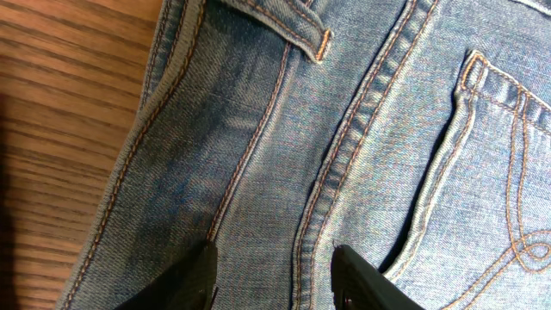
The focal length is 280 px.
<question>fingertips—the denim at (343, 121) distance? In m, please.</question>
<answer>Around 0.07 m, I'd say.</answer>
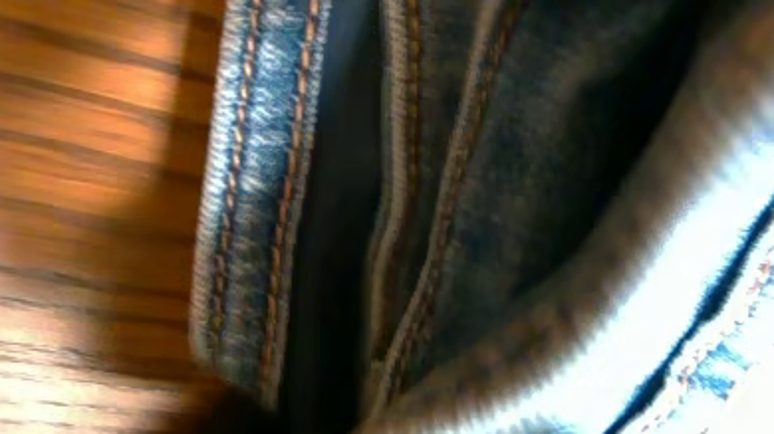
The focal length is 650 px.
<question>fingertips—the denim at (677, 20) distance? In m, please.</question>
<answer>Around 0.07 m, I'd say.</answer>
